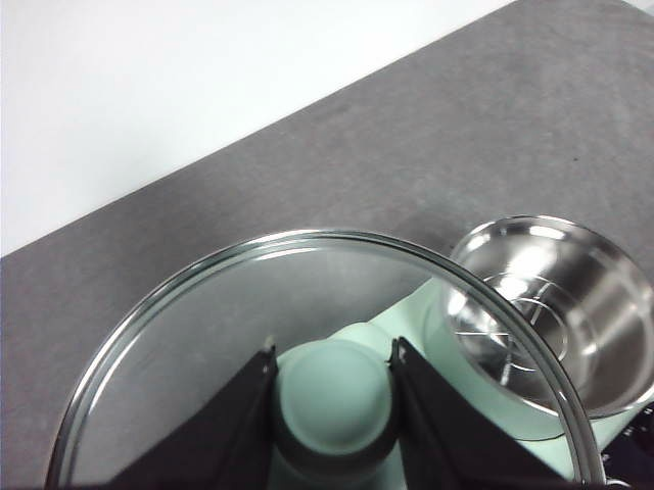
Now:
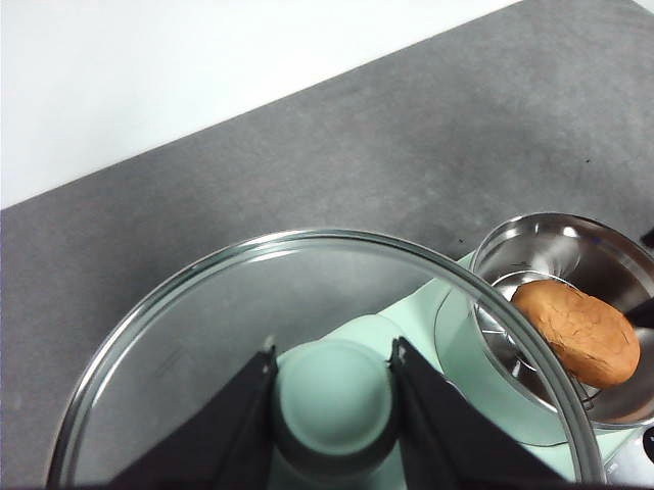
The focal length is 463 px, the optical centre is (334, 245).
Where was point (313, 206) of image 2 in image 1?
[307, 223]
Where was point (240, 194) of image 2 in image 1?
[238, 217]
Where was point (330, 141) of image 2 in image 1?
[321, 160]
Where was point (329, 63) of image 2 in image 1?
[317, 86]
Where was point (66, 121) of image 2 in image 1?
[73, 163]
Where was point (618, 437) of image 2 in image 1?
[607, 427]
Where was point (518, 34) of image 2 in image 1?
[501, 40]
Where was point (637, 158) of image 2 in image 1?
[624, 152]
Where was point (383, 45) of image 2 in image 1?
[368, 64]
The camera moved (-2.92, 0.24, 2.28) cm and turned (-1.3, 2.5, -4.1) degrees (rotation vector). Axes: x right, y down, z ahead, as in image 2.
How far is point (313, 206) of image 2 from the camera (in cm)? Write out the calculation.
In image 1: (307, 223)
Lens distortion: small
With the camera's turn undone = (307, 223) rotated by (1.3, -2.5, 4.1) degrees = (289, 210)
Parallax in x = 289 − 313 = -24 px
Pixels from centre = 289 − 334 = -45 px
Depth = (focal length × move right − pixels from centre × move ahead) ÷ parallax = (463 × (-2.92) − (-45) × 2.28) ÷ (-24) = (-1351.96 − (-102.6)) ÷ (-24) = -1249.36 ÷ (-24) = 52.1 cm
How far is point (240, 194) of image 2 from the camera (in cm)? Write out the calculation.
In image 1: (238, 217)
Lens distortion: small
With the camera's turn undone = (238, 217) rotated by (1.3, -2.5, 4.1) degrees = (219, 199)
Parallax in x = 219 − 240 = -21 px
Pixels from centre = 219 − 334 = -115 px
Depth = (focal length × move right − pixels from centre × move ahead) ÷ parallax = (463 × (-2.92) − (-115) × 2.28) ÷ (-21) = (-1351.96 − (-262.2)) ÷ (-21) = -1089.76 ÷ (-21) = 51.9 cm
